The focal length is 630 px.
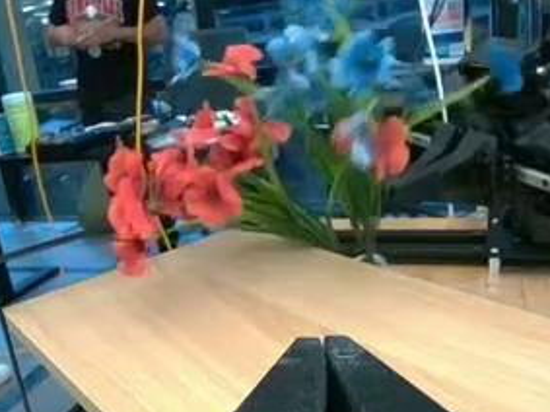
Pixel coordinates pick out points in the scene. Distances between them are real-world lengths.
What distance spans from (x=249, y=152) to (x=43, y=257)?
325.5 cm

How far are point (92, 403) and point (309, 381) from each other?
23.2cm

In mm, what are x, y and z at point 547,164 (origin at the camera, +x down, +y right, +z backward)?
(-30, 199, -474)

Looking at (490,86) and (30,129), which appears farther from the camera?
(30,129)

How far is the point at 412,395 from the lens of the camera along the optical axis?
0.079 m

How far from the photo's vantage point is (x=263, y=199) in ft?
1.486

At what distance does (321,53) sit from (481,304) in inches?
7.50

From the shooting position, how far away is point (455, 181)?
19.78 inches

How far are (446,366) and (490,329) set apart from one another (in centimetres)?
4.1

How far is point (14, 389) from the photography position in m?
2.140

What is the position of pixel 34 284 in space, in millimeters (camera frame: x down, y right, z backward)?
(393, -1206, -3063)

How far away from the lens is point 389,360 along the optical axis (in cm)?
28.8

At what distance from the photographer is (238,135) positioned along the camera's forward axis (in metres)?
0.429

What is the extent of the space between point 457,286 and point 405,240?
14.5 cm

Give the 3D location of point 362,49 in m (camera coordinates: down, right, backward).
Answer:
(-0.099, 0.055, -0.416)

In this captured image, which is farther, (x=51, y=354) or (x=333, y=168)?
(x=333, y=168)

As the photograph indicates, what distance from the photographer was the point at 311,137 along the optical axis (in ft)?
1.395

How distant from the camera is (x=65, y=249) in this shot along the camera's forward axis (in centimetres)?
348.6

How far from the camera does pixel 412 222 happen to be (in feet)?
2.931

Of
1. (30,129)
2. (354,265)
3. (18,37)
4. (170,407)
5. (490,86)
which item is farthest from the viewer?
(18,37)

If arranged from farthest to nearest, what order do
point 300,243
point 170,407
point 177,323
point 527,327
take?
point 300,243
point 177,323
point 527,327
point 170,407

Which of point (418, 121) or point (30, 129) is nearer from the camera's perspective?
point (418, 121)

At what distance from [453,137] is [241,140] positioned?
0.623 feet
